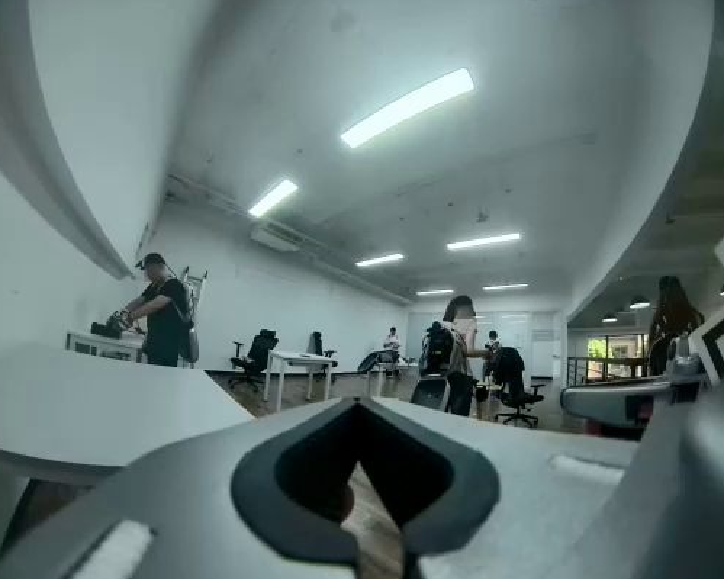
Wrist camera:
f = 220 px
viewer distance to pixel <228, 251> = 3.8 m
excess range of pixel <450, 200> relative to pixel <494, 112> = 1.8 m
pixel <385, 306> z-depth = 7.0 m
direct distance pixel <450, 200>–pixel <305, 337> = 4.1 m
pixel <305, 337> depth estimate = 4.9 m
